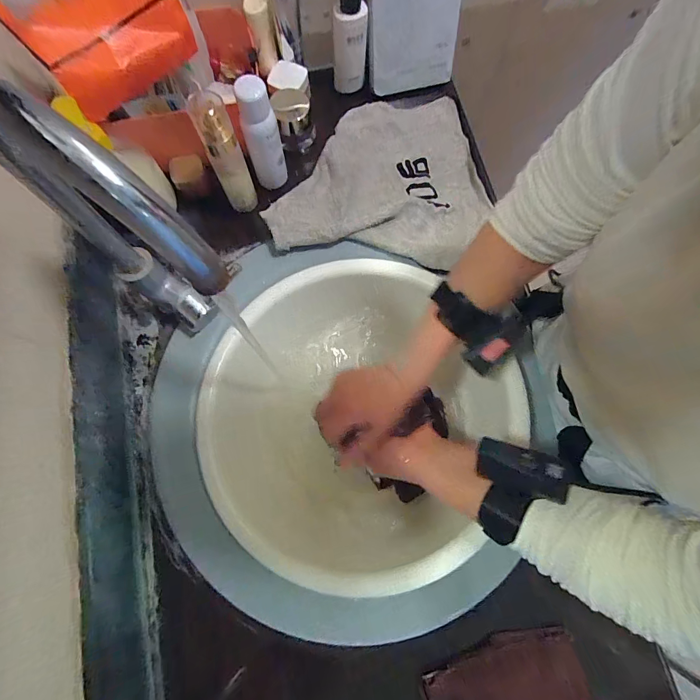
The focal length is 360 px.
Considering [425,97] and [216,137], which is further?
[425,97]

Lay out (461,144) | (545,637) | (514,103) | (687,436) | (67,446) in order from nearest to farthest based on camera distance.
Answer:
(687,436)
(67,446)
(545,637)
(461,144)
(514,103)

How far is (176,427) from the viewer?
0.440m

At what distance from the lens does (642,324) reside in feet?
0.768

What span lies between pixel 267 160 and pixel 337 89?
198 mm

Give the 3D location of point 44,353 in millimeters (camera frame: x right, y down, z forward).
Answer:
(-307, 3, 366)

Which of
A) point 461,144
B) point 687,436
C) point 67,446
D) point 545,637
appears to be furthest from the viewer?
point 461,144

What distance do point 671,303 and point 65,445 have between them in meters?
0.508

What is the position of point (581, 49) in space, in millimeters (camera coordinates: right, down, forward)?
(413, -535, 649)

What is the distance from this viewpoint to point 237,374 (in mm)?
471

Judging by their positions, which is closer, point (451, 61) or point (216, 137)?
point (216, 137)

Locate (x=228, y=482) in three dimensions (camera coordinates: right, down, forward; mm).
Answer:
(-141, 154, 422)

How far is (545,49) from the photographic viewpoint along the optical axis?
0.641 m

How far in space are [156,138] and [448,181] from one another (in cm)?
40.1

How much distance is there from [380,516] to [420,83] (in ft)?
2.127

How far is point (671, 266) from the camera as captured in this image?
21.4 cm

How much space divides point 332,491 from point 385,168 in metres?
0.463

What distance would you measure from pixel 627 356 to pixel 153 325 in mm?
510

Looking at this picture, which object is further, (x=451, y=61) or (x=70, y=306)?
(x=451, y=61)

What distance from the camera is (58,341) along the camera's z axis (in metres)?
0.377

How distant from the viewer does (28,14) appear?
1.071 ft

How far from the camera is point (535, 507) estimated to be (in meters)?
0.299

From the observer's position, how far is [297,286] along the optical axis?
48.0 cm
